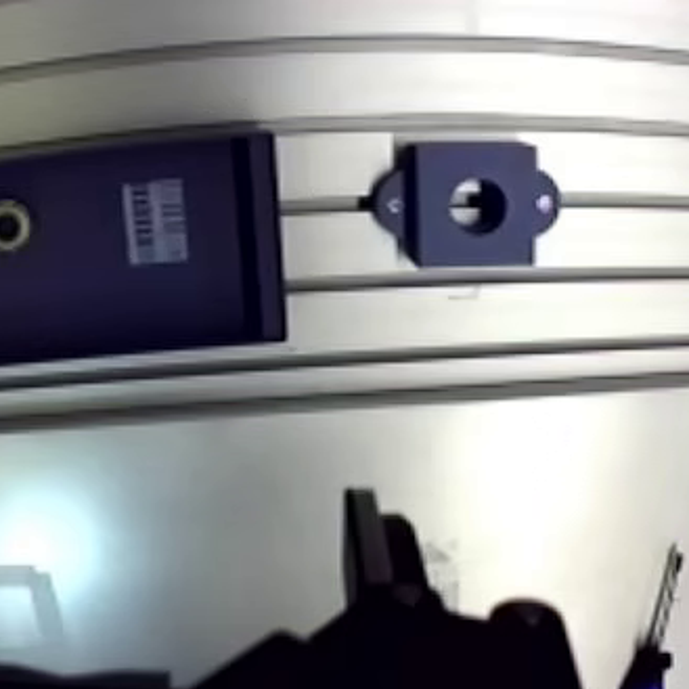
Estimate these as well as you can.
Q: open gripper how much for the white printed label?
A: 36 mm
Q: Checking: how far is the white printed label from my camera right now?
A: 465 mm
